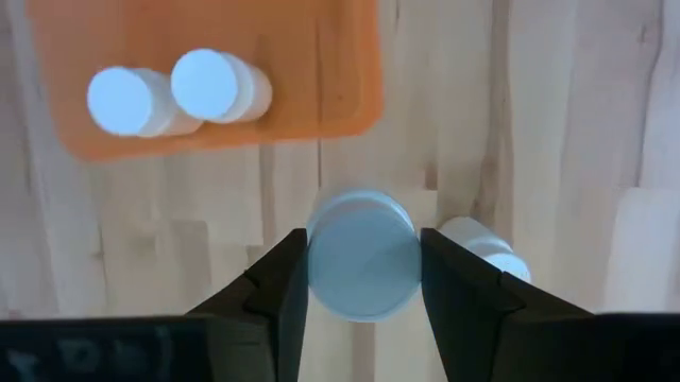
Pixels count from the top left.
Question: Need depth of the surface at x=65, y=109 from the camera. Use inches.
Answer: 10.1

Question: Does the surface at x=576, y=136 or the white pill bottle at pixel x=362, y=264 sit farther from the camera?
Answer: surface at x=576, y=136

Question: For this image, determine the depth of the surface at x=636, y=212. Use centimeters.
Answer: 25.7

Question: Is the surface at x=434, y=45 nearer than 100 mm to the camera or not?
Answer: no

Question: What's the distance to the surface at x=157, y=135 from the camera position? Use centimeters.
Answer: 20.3

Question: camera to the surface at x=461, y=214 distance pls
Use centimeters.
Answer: 26.1

